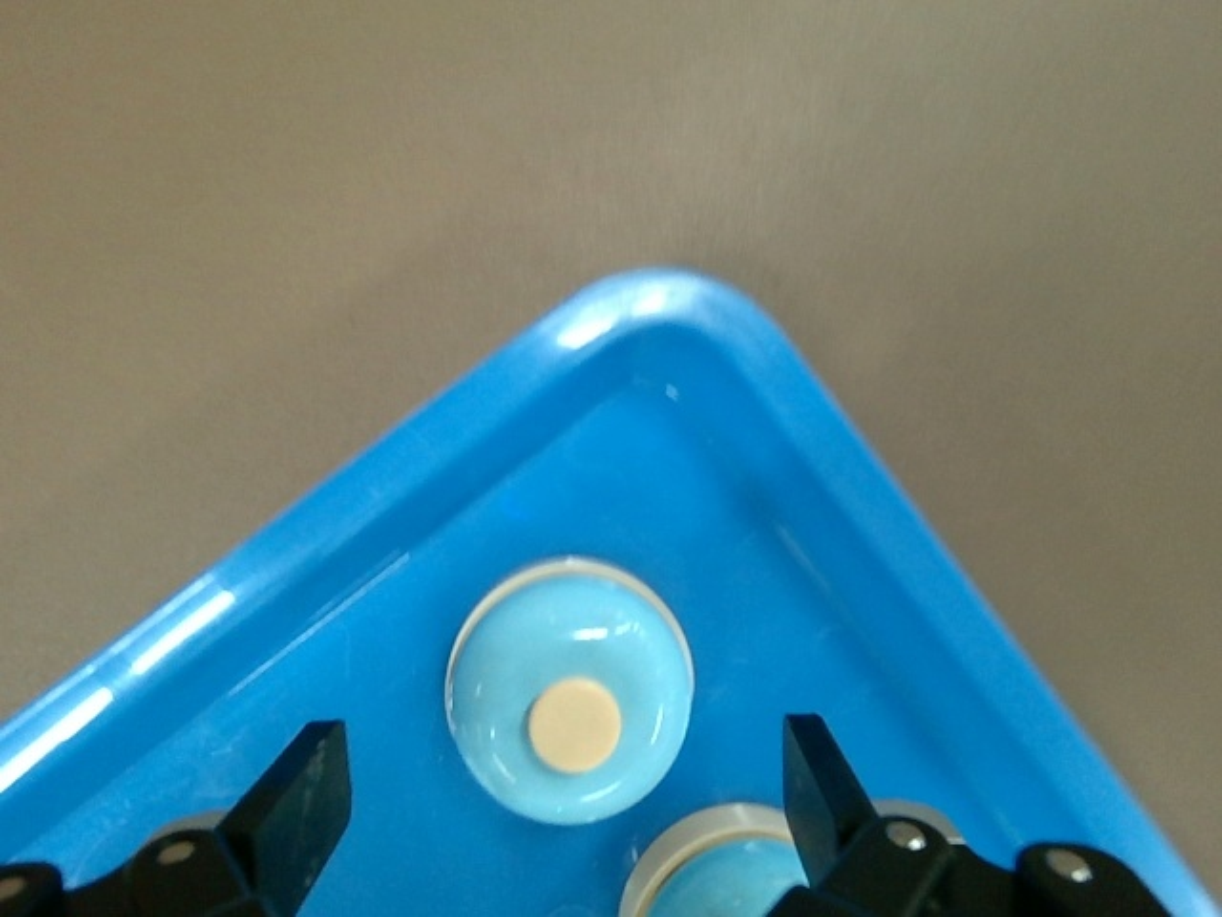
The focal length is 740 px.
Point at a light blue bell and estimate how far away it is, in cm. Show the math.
Pixel: (571, 715)
Endpoints: (458, 748), (682, 636)
Apparent size = √((682 - 458)² + (748 - 636)²) = 250 px
True size ≈ 5.9 cm
Depth = focal length · true size / apparent size = 740 · 5.9 / 250 = 17.5 cm
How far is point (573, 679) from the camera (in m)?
0.17
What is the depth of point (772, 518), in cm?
20.8
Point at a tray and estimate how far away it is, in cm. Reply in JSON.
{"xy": [650, 308], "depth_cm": 17.5}
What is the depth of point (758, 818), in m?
0.20
